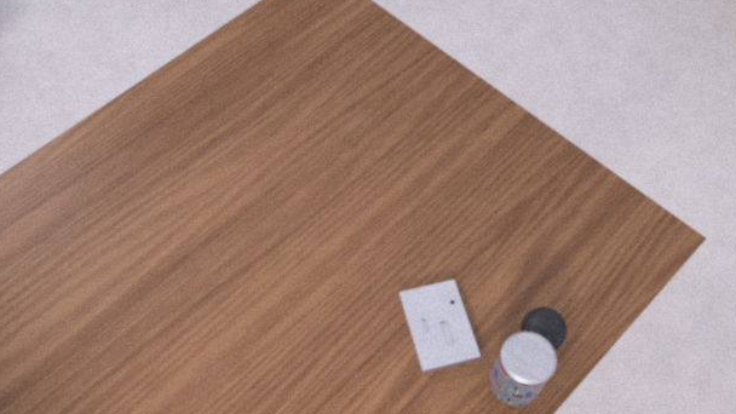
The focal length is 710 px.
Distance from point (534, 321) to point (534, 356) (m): 0.09 metres
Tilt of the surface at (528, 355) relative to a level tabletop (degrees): 0°
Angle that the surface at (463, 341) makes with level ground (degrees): 0°
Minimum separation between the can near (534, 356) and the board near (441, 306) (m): 0.02 metres
